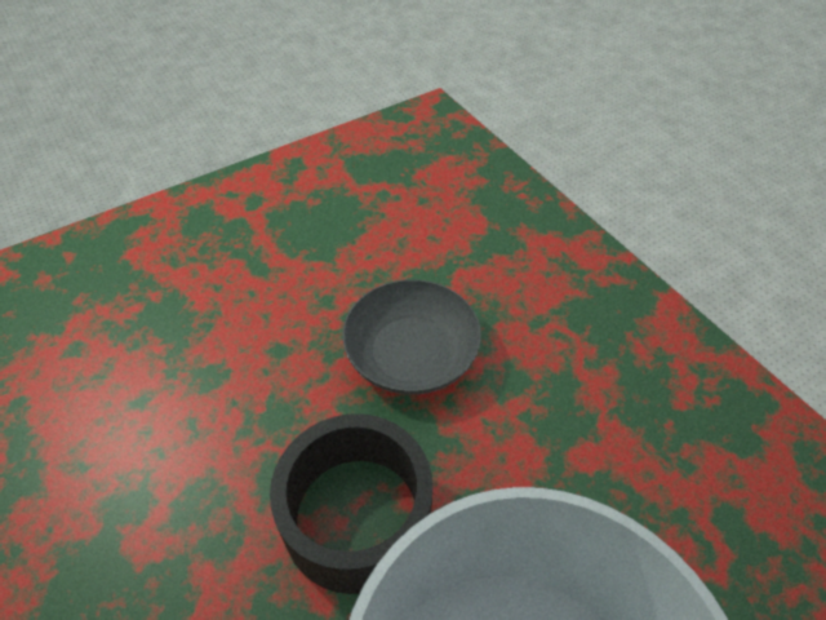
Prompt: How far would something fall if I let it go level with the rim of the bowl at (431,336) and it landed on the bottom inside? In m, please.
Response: 0.022

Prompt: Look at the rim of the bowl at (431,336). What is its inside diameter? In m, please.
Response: 0.098

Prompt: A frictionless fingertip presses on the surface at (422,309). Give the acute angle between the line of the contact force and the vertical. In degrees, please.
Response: 31

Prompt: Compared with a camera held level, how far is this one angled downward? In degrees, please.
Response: 51

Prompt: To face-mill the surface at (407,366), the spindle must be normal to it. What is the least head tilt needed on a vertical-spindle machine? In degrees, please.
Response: 0

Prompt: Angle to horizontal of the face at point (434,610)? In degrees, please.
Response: 0

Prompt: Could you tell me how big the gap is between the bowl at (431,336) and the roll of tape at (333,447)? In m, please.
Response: 0.035

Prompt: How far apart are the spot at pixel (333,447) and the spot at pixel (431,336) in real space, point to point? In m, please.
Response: 0.125

